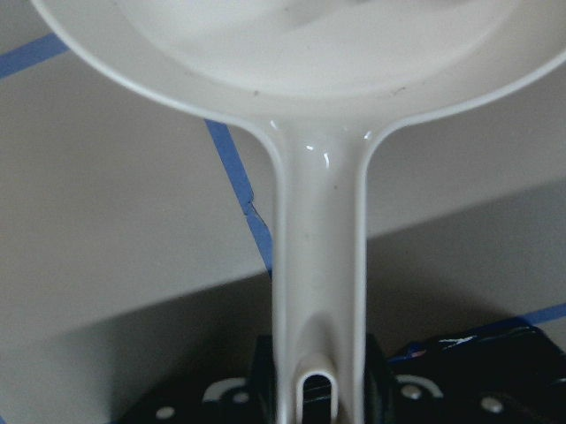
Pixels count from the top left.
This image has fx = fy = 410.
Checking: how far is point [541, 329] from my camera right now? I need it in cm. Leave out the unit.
25.0
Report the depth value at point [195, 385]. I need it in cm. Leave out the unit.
27.5
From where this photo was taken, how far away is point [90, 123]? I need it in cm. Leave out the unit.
21.5
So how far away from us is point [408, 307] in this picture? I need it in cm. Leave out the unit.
24.8
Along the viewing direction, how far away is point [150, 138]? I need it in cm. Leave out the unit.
21.7
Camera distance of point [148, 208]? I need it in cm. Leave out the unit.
23.1
